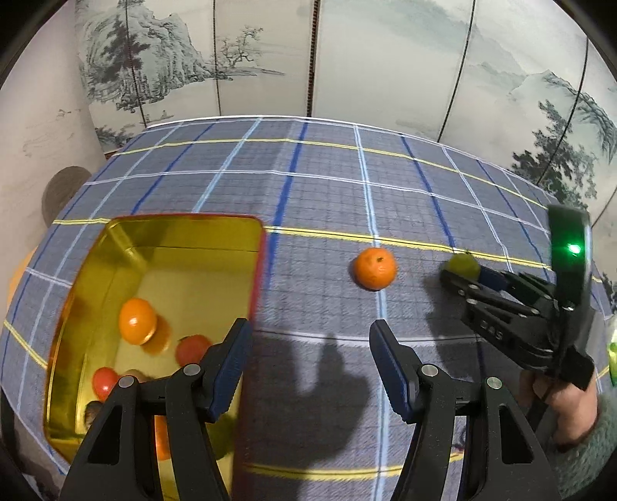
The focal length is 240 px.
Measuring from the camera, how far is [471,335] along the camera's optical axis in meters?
0.181

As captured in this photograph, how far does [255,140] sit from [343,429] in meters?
0.427

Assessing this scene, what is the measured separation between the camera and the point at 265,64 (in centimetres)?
64.6

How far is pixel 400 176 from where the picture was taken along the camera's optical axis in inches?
13.02

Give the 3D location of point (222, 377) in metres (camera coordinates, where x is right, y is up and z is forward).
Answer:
(-0.031, -0.041, 0.073)

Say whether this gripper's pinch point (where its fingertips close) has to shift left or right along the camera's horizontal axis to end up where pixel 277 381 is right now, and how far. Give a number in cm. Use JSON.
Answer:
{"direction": "left", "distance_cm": 2.3}

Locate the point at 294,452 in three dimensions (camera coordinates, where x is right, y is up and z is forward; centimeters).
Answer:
(-1.0, -13.4, 12.5)

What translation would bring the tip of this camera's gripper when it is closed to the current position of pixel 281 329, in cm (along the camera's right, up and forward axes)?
(-2.2, -2.0, 5.2)

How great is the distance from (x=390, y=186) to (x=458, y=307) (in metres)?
0.191

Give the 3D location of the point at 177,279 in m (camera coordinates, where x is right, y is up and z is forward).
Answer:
(-0.125, -0.018, 0.200)

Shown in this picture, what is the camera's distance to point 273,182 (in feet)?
0.971

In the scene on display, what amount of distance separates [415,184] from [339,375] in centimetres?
29.1

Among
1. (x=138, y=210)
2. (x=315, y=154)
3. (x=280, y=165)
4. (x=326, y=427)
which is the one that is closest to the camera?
(x=326, y=427)

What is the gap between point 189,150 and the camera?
35.5 centimetres

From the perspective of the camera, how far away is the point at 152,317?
0.518ft

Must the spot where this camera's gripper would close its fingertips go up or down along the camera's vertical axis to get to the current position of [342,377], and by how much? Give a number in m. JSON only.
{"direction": "down", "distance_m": 0.053}

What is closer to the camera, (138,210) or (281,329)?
(281,329)

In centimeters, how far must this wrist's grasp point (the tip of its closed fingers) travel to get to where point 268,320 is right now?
6.7

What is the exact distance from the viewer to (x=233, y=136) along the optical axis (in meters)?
0.387

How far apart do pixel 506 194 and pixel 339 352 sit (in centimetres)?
48.2

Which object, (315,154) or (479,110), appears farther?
(479,110)

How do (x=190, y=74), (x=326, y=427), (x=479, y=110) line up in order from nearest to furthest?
(x=326, y=427) → (x=479, y=110) → (x=190, y=74)

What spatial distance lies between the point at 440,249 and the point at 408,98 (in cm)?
68.9

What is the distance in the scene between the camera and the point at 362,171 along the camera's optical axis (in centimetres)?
32.9

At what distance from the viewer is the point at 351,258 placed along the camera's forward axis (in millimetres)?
229

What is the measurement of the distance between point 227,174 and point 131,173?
20.6cm

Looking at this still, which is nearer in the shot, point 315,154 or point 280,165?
point 280,165
